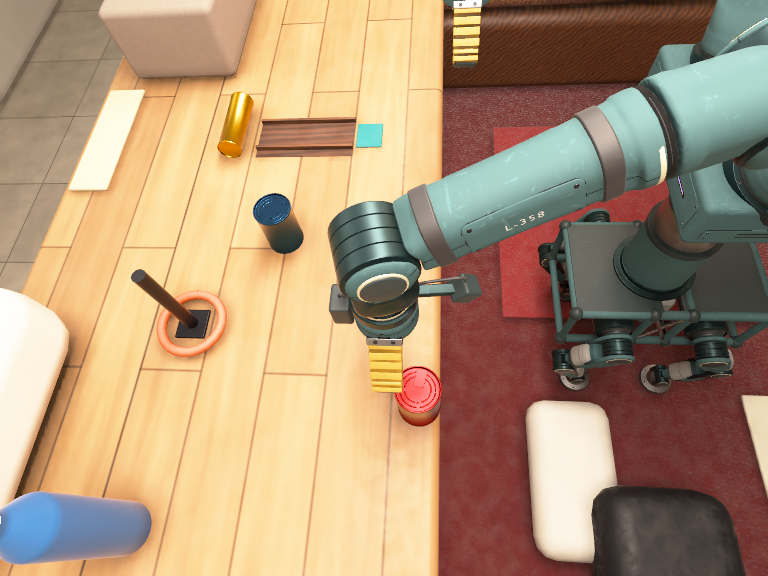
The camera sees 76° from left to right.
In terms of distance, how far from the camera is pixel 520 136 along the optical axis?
6.864ft

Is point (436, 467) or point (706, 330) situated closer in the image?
point (436, 467)

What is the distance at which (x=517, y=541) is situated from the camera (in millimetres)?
1430

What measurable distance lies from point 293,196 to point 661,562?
124.2cm

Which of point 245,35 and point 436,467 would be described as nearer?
point 436,467

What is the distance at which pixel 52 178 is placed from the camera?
89.37 inches

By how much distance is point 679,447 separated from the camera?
150.4 cm

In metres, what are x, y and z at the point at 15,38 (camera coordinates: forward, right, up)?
(2.615, -1.977, 1.339)

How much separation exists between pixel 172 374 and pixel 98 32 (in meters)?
2.833

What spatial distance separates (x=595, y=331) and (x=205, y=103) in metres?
1.099

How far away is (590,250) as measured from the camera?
1.298m

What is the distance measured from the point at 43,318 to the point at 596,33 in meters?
2.146

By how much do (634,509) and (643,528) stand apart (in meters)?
0.046

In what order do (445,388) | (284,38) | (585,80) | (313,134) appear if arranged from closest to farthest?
1. (313,134)
2. (284,38)
3. (445,388)
4. (585,80)

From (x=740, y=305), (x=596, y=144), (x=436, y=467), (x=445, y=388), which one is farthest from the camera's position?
(x=445, y=388)

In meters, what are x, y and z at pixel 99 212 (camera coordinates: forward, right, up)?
(0.919, -0.536, 0.142)

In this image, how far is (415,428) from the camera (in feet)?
2.265

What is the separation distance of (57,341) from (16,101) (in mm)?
2531

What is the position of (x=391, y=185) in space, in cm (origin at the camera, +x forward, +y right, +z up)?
(88.7, 1.4, 18.7)

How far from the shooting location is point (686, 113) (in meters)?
0.317

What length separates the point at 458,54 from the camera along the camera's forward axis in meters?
0.675

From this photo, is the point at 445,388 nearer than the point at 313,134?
No

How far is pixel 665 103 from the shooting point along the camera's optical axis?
32.3 centimetres
